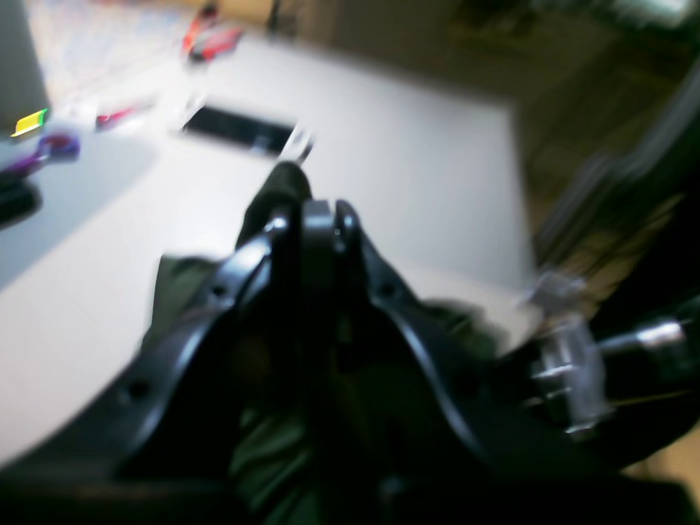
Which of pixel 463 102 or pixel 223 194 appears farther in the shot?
pixel 463 102

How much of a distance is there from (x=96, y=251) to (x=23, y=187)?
0.13 meters

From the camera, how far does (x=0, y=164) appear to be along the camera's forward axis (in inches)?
19.66

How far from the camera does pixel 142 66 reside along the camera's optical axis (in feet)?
2.71

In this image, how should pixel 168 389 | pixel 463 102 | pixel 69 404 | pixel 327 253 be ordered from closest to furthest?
pixel 168 389 < pixel 327 253 < pixel 69 404 < pixel 463 102

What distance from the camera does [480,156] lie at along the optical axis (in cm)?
84.7

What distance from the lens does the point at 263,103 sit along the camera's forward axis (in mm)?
821

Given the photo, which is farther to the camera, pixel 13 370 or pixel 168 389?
pixel 13 370

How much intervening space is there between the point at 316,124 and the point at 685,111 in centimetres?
59.9

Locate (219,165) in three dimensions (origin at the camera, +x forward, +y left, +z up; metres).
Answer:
(0.616, 0.208, 0.154)

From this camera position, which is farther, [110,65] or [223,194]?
[110,65]

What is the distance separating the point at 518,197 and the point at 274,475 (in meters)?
0.64

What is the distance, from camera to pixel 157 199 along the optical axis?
0.52 m

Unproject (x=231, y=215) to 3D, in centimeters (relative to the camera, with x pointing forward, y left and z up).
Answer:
(53.5, 16.4, 6.5)

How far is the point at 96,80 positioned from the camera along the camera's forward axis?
2.422 feet

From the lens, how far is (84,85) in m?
0.71

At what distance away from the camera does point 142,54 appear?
863mm

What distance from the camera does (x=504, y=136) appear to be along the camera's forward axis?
959mm

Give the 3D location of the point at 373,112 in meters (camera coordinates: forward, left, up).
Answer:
(0.907, -0.051, 0.338)

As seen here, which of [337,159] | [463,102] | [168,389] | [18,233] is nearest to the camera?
[168,389]

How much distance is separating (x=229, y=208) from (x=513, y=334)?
401 millimetres

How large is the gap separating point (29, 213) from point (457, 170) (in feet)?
2.27

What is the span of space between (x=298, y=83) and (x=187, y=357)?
988mm
